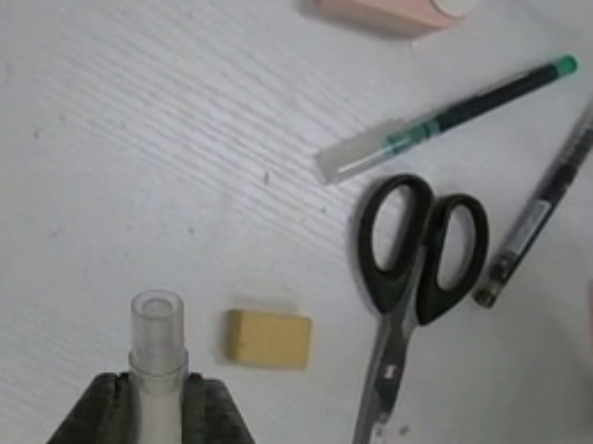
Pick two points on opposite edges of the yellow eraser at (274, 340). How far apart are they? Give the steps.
Real span ≈ 3.4 cm
Endpoints: (228, 336), (308, 344)
Apparent span = √((308 - 228)² + (344 - 336)²) = 80 px
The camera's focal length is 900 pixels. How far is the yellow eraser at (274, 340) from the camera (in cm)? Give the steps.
Depth = focal length × real span / apparent span = 900 × 3.4 / 80 = 38.2 cm
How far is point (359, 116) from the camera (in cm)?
39.2
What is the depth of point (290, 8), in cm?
37.9
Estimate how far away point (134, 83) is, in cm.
35.7
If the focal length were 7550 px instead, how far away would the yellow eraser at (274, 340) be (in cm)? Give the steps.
Depth = focal length × real span / apparent span = 7550 × 3.4 / 80 = 320.9 cm
